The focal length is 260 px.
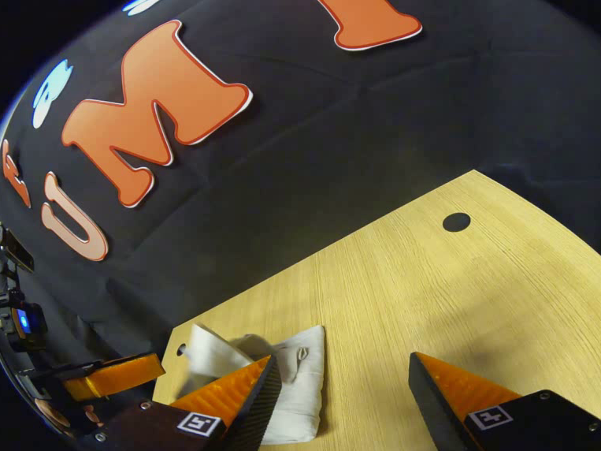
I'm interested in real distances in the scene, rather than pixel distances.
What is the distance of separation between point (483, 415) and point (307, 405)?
0.29m

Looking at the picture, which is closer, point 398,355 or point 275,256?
point 398,355

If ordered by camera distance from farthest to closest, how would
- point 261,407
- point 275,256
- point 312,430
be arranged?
point 275,256 → point 312,430 → point 261,407

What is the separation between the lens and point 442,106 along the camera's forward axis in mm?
363

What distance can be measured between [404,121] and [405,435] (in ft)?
1.75

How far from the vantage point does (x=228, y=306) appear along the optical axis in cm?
66.3

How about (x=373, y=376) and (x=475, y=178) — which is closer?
(x=373, y=376)

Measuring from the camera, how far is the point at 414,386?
4.18 inches

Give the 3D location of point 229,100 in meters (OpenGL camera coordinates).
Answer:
(-0.119, 0.226, -0.345)

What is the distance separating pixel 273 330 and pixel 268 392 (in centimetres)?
38.9

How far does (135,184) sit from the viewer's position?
1.372ft

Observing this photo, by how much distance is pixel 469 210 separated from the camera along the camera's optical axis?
41.1 centimetres

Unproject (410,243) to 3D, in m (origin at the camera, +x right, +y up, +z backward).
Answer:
(0.207, -0.035, -0.440)

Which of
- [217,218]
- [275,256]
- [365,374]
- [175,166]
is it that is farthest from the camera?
[275,256]

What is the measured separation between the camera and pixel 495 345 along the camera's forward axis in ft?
0.63

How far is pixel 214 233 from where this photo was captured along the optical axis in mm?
525

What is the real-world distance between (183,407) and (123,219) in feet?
1.78

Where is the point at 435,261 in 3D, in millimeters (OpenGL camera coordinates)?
(220, -64, -366)

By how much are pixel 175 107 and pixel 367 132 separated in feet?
1.09

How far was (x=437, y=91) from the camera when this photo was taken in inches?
13.44

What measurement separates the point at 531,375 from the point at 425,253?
11.55 inches

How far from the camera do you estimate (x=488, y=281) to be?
271 mm
